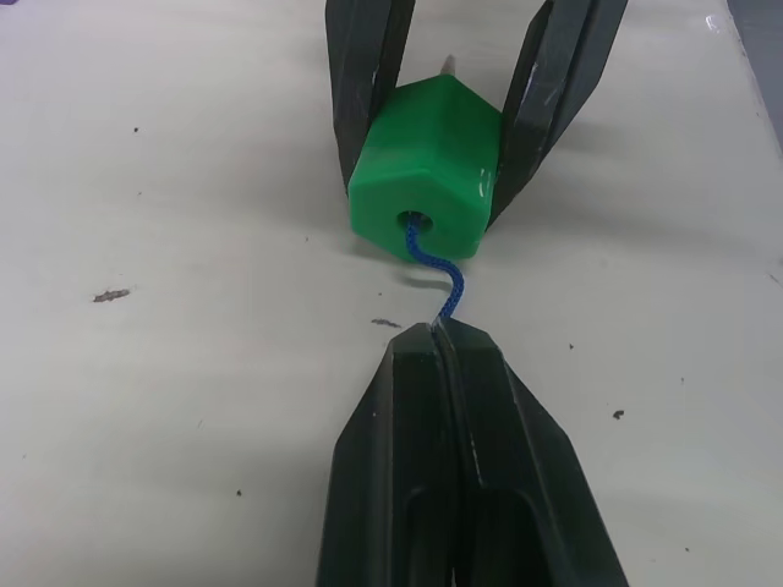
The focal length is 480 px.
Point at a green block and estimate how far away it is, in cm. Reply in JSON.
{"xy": [428, 162], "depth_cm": 8.8}
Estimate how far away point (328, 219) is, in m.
0.121
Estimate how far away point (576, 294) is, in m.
0.111
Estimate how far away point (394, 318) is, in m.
0.106
